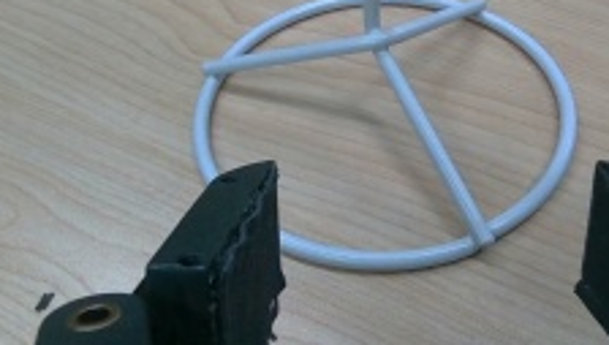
Seen from the camera, point (308,85) lies at a depth of 23 cm.
Checking point (300,169) against point (360,275), the one with less depth is point (360,275).
The actual distance between point (300,169) and point (308,85) is close to 4 cm.
The camera sees point (572,194) at a depth of 18 cm.
The scene depth at point (425,142) is 19 cm.
